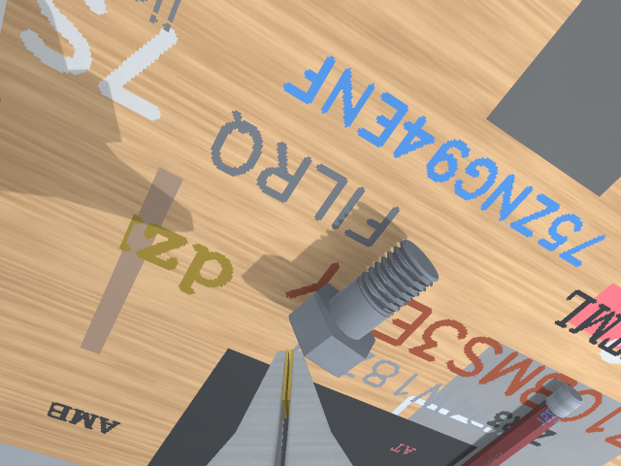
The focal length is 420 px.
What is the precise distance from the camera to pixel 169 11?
4.93 inches

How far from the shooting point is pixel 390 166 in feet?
0.50

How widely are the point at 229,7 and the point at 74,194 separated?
0.09 meters

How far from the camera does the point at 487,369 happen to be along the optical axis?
0.21 metres

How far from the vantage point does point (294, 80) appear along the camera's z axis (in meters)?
0.14

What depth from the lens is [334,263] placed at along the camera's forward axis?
0.568 feet

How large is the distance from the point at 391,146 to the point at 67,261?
0.451 ft

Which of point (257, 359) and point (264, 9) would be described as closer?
point (264, 9)

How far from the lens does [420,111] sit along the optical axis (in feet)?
0.46

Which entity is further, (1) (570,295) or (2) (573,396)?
(2) (573,396)

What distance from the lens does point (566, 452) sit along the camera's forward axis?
9.60 inches

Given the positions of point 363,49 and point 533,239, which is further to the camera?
point 533,239

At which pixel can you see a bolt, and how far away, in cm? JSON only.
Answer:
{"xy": [359, 309], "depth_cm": 15.5}

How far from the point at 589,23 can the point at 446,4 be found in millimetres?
45

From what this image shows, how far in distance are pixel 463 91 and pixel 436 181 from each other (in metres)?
0.03

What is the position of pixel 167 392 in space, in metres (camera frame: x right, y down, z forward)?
(-0.073, 0.082, 0.213)

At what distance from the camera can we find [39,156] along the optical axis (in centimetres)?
14.8

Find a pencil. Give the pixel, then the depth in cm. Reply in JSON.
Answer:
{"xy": [528, 427], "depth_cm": 21.8}

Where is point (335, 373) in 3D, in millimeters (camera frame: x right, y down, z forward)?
(10, 54, 162)
